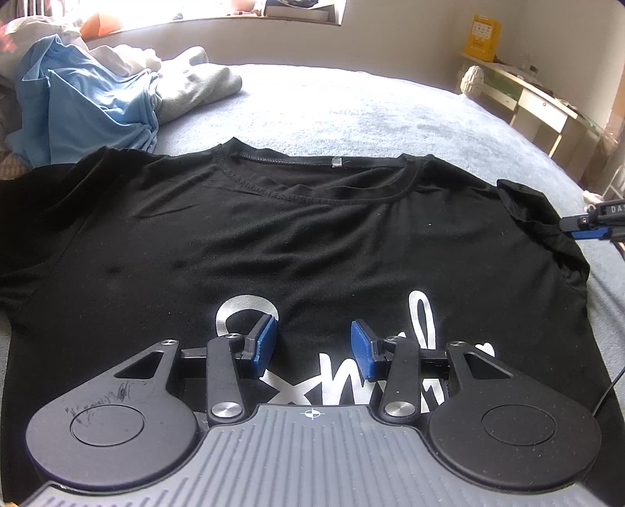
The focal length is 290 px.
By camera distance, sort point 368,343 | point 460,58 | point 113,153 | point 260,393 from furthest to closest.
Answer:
point 460,58 > point 113,153 > point 260,393 > point 368,343

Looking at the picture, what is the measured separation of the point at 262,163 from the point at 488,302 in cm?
24.4

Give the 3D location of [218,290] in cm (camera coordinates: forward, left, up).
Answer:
(17.1, 6.0, -2.9)

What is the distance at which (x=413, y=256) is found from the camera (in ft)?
0.708

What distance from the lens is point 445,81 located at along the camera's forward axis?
131.0 cm

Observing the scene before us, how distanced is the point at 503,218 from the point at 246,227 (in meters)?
0.278

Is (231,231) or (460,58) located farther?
(460,58)

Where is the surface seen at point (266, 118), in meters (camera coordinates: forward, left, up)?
(0.367, 0.066, 0.172)

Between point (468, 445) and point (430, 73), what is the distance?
5.510 feet

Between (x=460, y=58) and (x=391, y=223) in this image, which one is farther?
(x=460, y=58)

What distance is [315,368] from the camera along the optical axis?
0.146 meters

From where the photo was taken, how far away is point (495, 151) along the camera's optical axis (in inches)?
17.62

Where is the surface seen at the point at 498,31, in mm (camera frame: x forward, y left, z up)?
(902, -905, 1051)

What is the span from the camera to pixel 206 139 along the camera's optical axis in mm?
306

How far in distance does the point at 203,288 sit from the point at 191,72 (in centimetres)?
41.1

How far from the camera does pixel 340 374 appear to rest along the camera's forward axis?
14.6 centimetres

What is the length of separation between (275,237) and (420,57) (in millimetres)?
1523

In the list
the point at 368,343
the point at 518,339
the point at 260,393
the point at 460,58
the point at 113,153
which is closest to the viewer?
the point at 368,343

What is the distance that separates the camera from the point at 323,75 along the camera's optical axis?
611 millimetres

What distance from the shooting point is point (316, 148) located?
12.49 inches

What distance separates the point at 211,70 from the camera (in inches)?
16.10

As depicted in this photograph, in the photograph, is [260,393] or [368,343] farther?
[260,393]

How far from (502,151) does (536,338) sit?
434 mm
